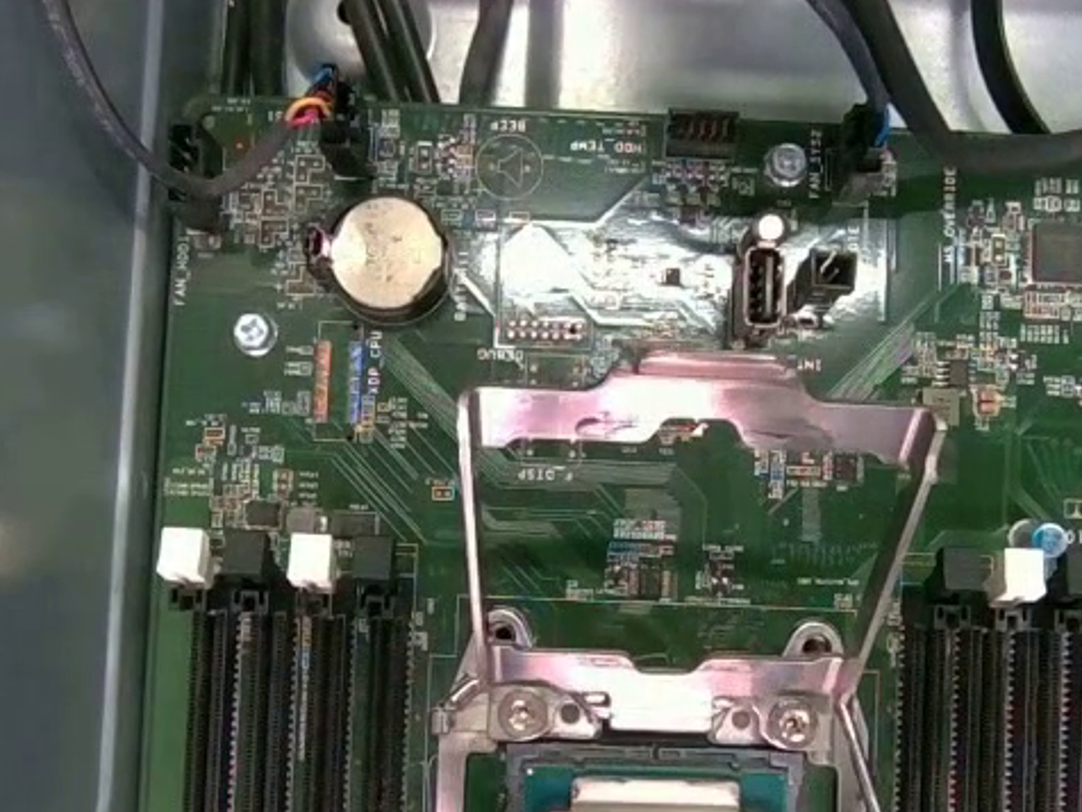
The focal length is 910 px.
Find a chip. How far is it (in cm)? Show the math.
Pixel: (1062, 246)
Edge pixels: (1061, 221), (1061, 283)
Apparent size = 283 - 221 = 62 px
Real size: about 1.1 cm
Distance = focal length * real size / apparent size = 910 * 1.1 / 62 = 16.1 cm
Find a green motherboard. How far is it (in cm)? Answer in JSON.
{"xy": [1010, 303], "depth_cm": 16.5}
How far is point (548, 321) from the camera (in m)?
0.163
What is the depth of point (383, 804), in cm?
15.7
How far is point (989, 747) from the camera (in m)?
0.157
